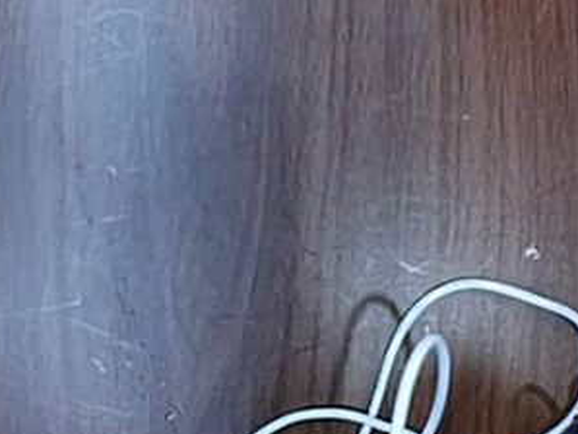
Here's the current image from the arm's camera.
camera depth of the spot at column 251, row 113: 5.3 in
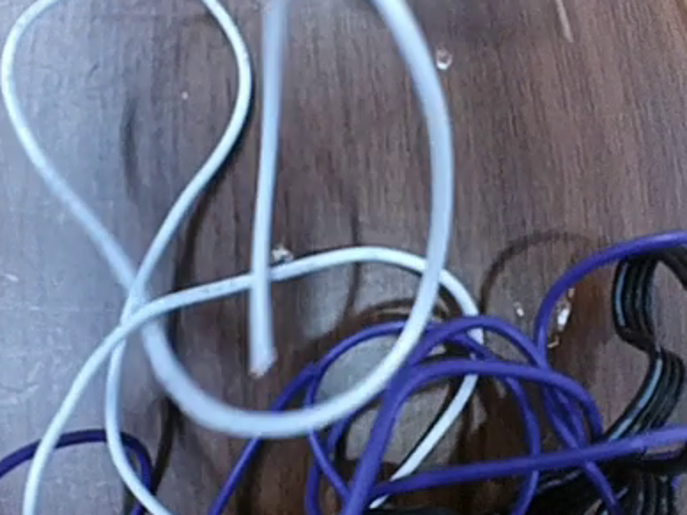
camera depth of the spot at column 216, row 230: 3.7 in
